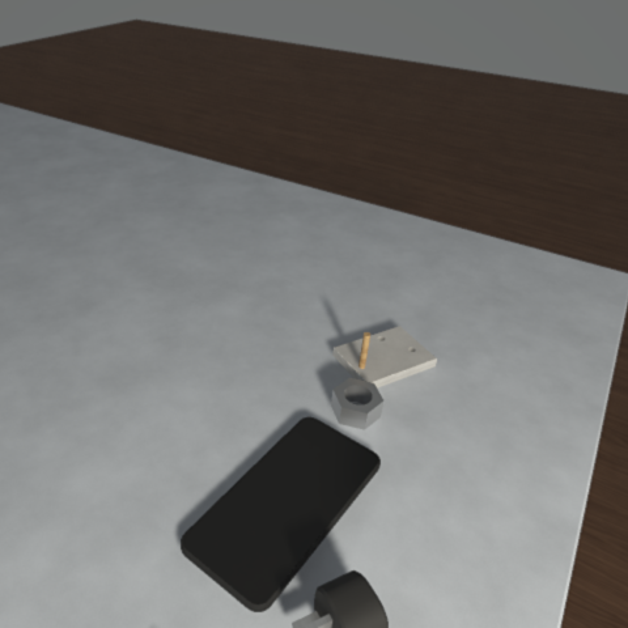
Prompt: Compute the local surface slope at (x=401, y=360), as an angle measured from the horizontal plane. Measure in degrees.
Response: 0°

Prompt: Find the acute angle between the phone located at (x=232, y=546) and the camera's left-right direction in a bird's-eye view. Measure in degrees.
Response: 55°

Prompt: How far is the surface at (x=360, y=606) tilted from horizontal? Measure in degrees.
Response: 6°

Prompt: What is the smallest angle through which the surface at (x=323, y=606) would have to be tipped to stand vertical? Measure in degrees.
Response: 2°

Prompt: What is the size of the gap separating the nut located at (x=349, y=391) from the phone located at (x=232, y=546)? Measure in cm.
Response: 1.2 cm

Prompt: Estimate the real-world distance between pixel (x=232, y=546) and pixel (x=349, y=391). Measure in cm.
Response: 17.6 cm

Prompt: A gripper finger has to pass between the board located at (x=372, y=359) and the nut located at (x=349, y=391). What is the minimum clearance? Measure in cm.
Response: 0.8 cm

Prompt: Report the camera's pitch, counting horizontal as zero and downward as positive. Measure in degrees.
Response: 36°

